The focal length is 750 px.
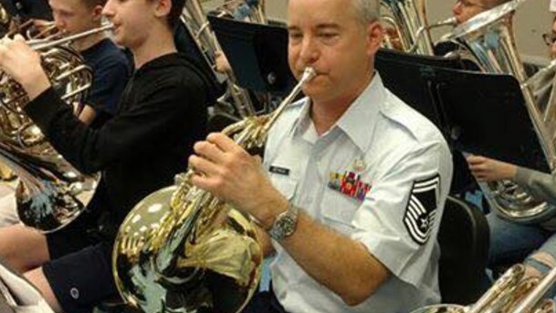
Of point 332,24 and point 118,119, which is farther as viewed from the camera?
point 118,119

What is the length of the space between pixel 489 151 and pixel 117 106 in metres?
1.34

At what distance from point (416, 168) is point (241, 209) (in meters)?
0.40

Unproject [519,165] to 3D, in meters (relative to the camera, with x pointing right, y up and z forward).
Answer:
(0.72, -0.03, 2.20)

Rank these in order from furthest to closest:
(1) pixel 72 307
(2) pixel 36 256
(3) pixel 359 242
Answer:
(2) pixel 36 256 > (1) pixel 72 307 > (3) pixel 359 242

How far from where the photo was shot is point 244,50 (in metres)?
3.26

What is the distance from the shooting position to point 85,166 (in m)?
2.32

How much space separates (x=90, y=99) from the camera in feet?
9.37

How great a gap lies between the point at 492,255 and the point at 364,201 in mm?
1115

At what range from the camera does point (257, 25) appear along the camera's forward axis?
10.3 ft

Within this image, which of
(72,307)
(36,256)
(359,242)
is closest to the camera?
(359,242)

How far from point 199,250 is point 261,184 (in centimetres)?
36

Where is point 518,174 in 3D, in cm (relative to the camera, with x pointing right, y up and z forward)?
(80, -6, 244)

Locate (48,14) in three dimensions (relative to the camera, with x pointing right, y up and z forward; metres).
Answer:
(-1.31, 0.82, 4.34)

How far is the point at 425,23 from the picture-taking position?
3513 mm

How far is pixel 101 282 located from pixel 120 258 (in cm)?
46

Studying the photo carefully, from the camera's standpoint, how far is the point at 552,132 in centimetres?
224

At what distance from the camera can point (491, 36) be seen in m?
2.60

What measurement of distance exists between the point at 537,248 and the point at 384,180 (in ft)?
3.77

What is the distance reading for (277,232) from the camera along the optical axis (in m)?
1.53

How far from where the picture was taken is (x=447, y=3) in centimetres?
448

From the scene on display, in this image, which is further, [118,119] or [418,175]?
[118,119]
